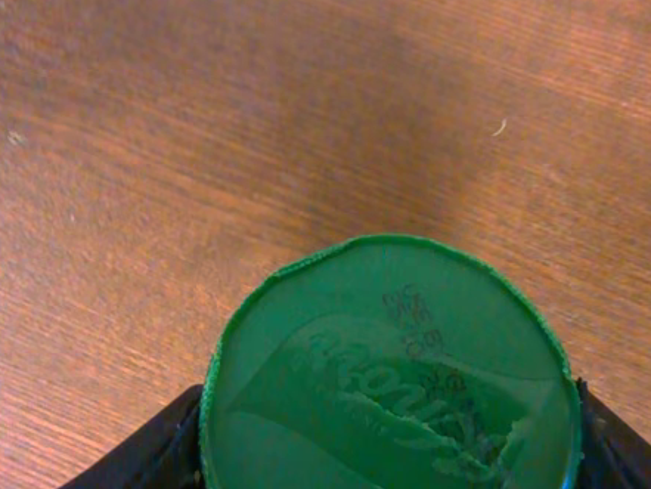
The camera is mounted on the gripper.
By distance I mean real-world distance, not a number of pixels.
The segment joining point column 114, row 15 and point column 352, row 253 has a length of 200 mm.
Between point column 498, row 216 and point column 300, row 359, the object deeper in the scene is point column 498, row 216.
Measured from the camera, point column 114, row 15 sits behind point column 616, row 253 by 36 mm.
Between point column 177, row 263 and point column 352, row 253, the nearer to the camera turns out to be point column 352, row 253.
